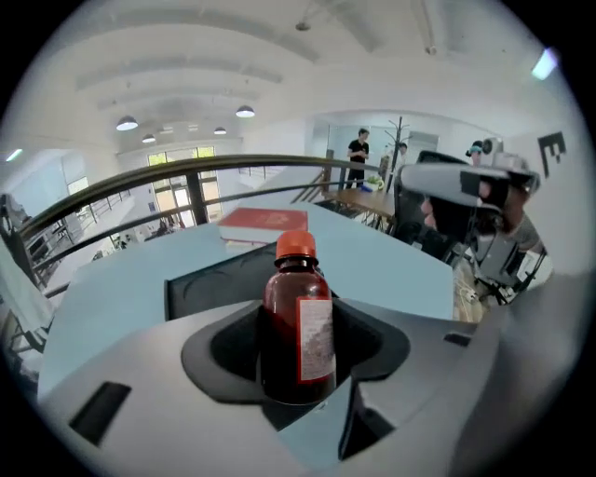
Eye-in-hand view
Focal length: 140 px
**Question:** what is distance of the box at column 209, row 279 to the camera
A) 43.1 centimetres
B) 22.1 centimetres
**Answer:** B

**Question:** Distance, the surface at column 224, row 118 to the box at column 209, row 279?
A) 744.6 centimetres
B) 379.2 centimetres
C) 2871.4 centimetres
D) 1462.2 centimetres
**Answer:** A

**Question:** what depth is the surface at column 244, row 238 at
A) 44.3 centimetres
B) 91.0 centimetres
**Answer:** A

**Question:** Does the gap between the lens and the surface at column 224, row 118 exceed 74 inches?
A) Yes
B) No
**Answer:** A

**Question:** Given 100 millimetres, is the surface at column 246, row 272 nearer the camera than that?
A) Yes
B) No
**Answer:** B

